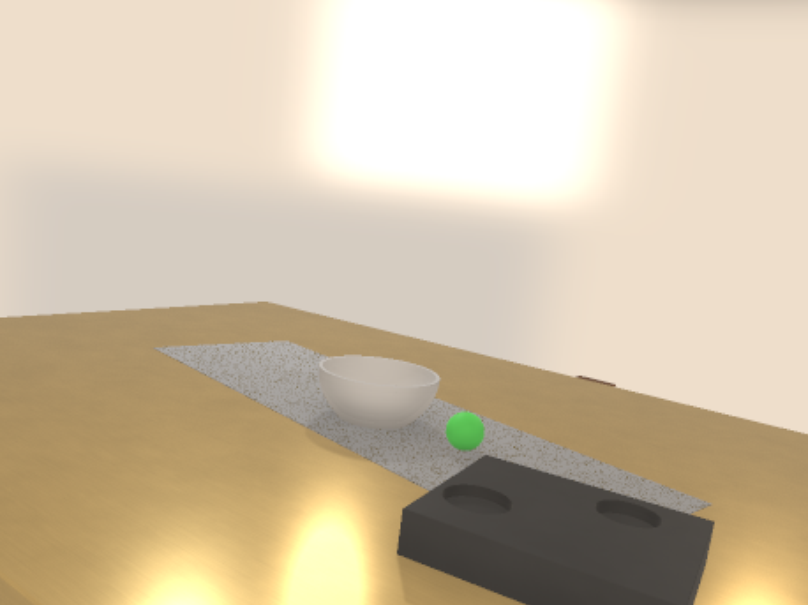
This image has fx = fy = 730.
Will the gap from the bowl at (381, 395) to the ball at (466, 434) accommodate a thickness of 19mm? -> yes
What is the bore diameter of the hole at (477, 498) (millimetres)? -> 53mm
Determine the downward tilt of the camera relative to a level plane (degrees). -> 8 degrees
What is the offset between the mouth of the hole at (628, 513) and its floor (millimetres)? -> 11mm
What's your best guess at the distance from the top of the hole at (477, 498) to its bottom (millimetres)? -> 9mm
